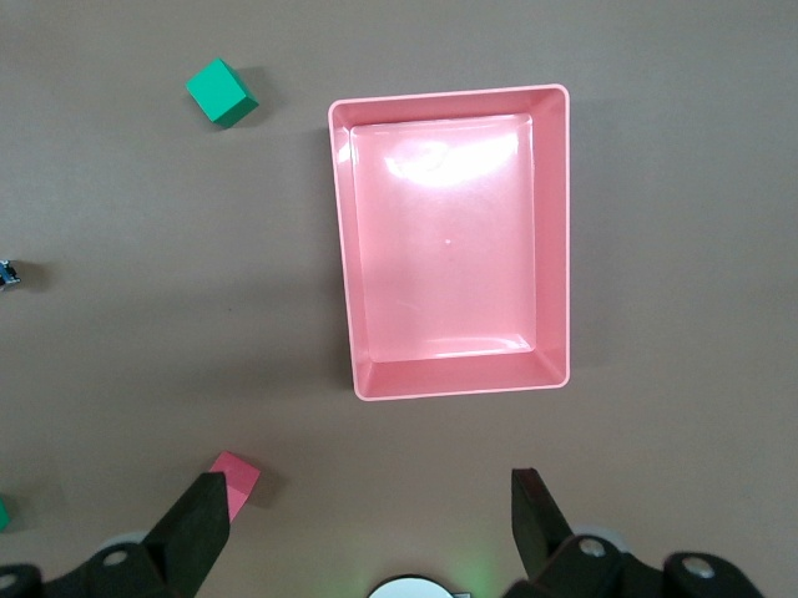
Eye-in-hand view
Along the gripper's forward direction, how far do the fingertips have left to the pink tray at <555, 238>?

Looks like 0.382 metres.

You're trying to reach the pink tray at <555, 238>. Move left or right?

Going by the photo, right.

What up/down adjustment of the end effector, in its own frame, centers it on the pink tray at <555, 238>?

You'd move 0.085 metres up.

